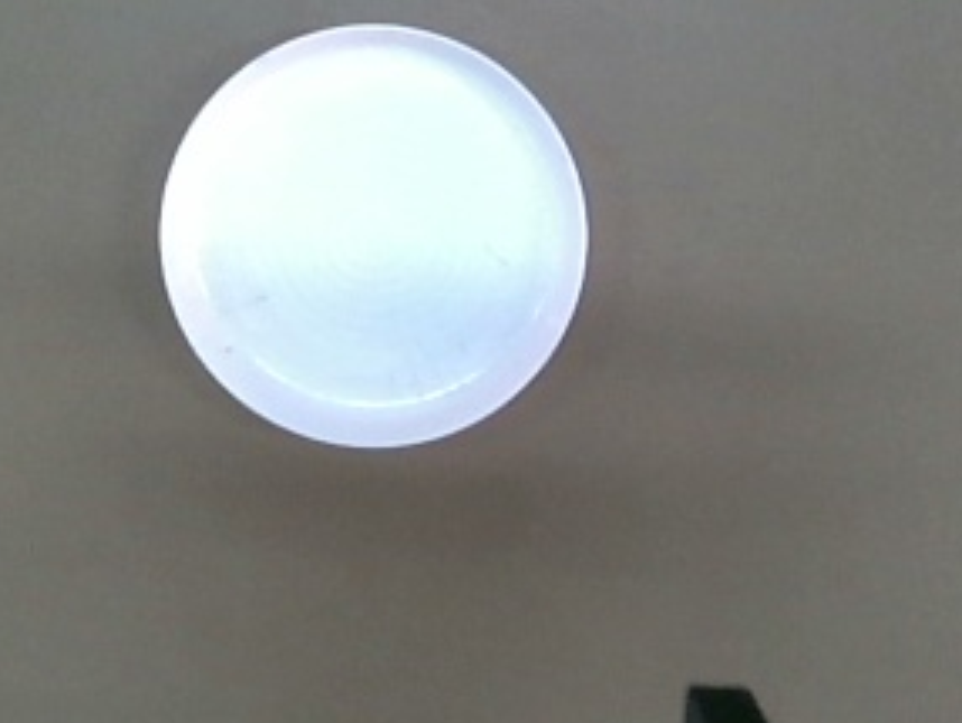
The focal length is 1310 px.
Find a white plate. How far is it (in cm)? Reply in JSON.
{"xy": [371, 223], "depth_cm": 57.1}
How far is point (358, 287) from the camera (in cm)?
57.6
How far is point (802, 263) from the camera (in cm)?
57.8
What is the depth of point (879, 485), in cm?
59.2
